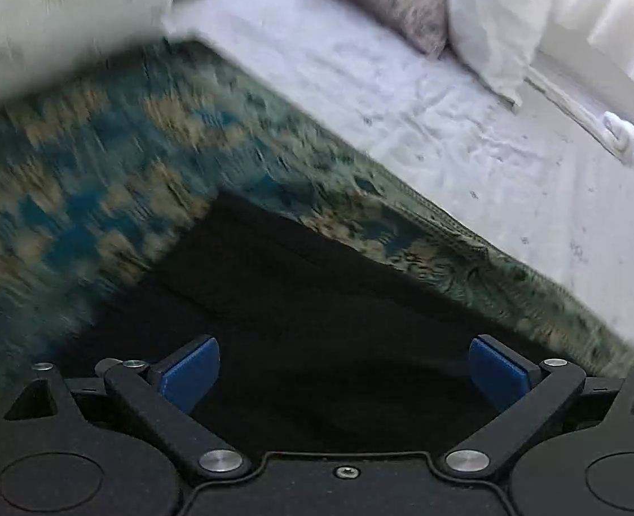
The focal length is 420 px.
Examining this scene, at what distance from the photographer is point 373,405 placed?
0.267 m

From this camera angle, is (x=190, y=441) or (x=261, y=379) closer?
(x=190, y=441)

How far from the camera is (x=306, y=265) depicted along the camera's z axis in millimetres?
321

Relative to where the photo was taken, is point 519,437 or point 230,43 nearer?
point 519,437

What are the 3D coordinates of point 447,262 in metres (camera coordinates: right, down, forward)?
(0.123, 0.005, 0.387)

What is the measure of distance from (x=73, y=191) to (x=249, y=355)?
7.84 inches

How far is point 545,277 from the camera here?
17.15 inches

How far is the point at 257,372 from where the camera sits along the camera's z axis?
0.844 feet

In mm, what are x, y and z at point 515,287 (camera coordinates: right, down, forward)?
(196, 31, 387)

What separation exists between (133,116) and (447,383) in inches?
14.69

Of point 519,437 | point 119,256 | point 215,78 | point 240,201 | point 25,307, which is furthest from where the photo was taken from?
point 215,78

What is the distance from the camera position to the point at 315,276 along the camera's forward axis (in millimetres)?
317

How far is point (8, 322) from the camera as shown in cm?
22.6

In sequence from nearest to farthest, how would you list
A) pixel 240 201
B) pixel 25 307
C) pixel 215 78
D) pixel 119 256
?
pixel 25 307, pixel 119 256, pixel 240 201, pixel 215 78

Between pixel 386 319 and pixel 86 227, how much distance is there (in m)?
0.238

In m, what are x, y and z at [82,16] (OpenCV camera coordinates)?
(-0.257, -0.253, 0.347)

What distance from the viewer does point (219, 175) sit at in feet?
1.198

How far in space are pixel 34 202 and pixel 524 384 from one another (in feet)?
1.141

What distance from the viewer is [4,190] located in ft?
0.918

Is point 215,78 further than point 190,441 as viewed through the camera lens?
Yes

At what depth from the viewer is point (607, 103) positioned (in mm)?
1104

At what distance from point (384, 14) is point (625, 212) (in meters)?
0.626

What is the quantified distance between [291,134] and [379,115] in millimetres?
150
